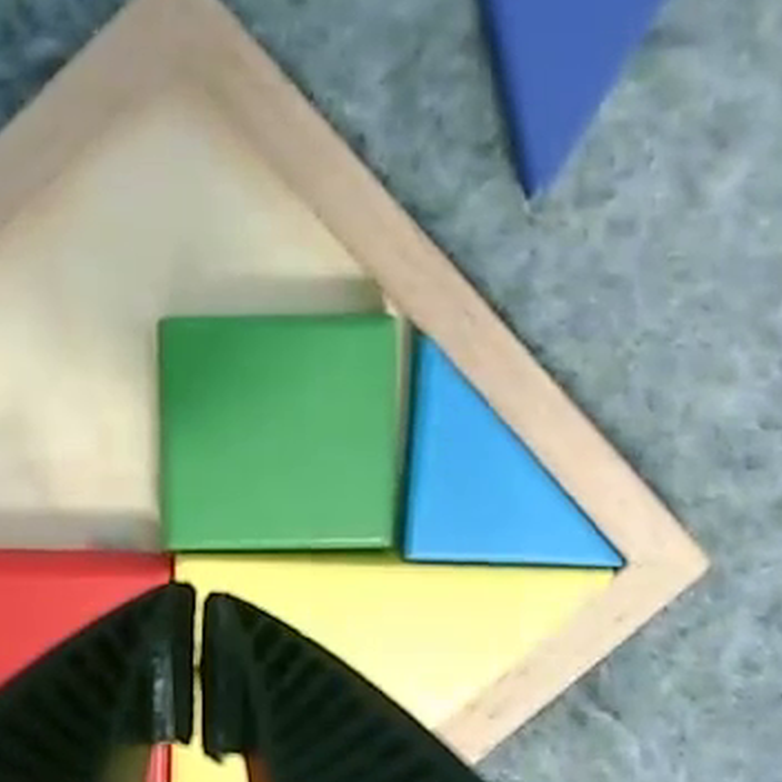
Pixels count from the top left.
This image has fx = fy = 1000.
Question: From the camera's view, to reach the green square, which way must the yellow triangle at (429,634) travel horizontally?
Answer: left

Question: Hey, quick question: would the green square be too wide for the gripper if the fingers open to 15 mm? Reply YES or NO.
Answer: YES

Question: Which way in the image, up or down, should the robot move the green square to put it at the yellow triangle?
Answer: down

